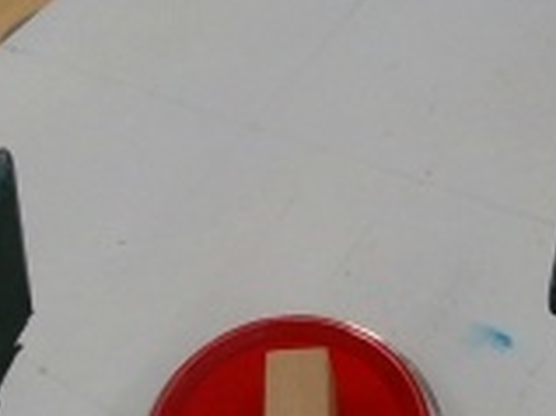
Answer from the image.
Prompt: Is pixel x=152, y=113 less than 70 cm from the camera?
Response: yes

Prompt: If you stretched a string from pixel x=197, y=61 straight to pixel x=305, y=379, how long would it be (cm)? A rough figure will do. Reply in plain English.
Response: Taking depth into account, pixel x=197, y=61 and pixel x=305, y=379 are 19 cm apart.

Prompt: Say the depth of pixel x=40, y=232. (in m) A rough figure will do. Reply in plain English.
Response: Seen from the camera, pixel x=40, y=232 lies at a depth of 0.28 m.

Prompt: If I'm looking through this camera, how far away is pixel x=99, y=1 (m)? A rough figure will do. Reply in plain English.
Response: Pixel x=99, y=1 sits 0.37 m from the camera.

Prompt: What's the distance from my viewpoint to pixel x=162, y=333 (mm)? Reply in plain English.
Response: Along the camera's viewing axis, pixel x=162, y=333 is 239 mm out.

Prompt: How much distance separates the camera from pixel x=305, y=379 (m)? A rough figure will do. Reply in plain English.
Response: Pixel x=305, y=379 is at a depth of 0.18 m.

